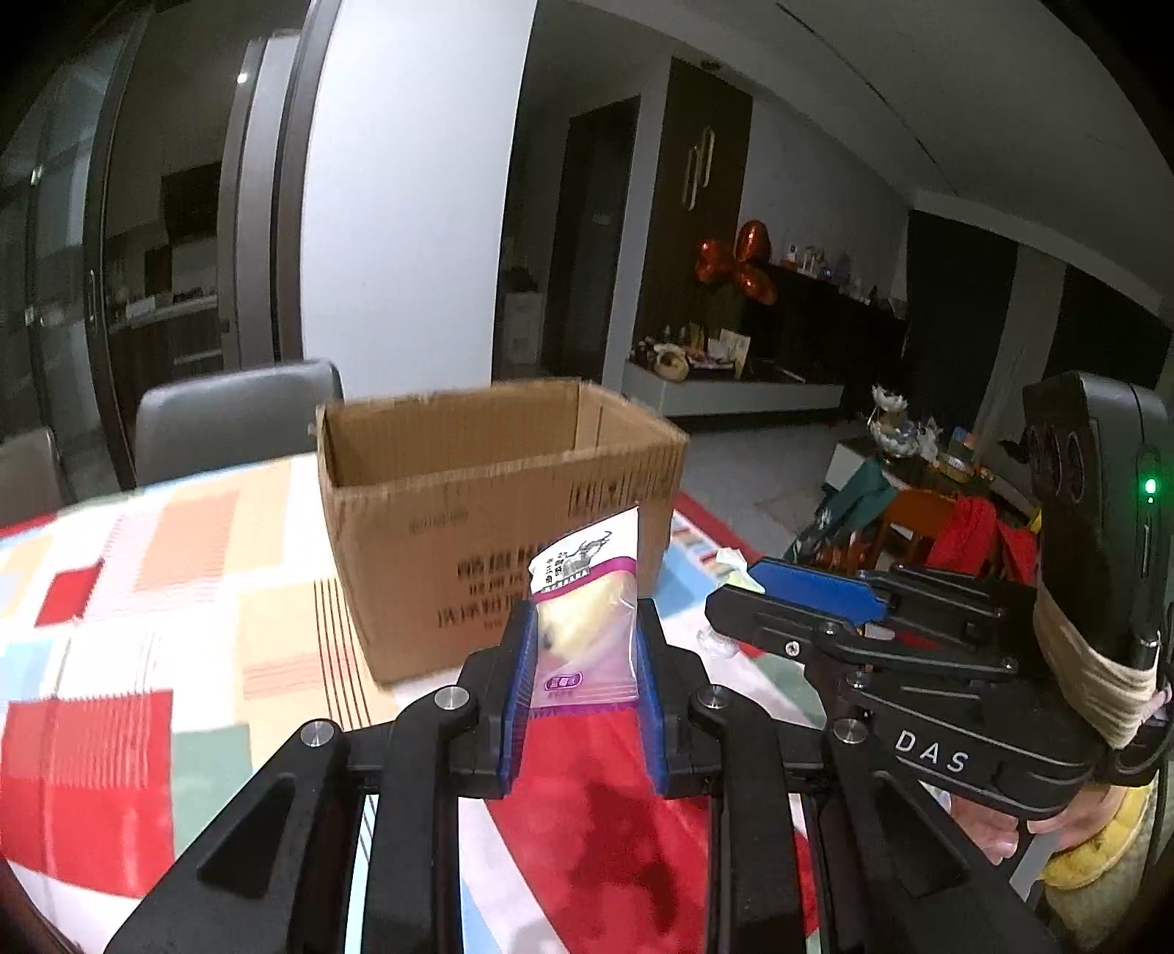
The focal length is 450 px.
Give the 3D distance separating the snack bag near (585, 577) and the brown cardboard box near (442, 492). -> 12.6 centimetres.
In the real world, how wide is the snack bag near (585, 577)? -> 2.5 centimetres.
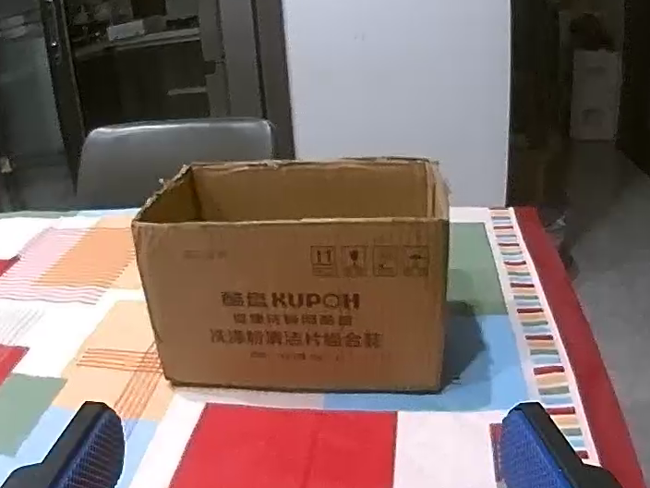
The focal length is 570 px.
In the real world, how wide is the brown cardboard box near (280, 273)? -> 22.6 centimetres.
